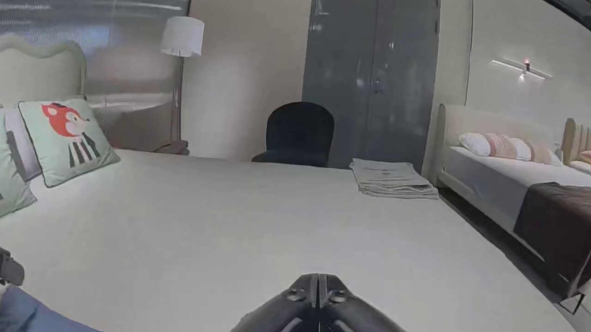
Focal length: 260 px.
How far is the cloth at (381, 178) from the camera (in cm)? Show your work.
Real span ≈ 29.0 cm
Endpoints: (355, 176), (428, 182)
Span in the image = sqrt((428 - 355)^2 + (182 - 176)^2) = 73 px
Depth = focal length * real span / span in the image = 260 * 29.0 / 73 = 103.3 cm
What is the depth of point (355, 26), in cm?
248.5
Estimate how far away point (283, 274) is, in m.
0.458
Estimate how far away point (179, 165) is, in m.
1.025
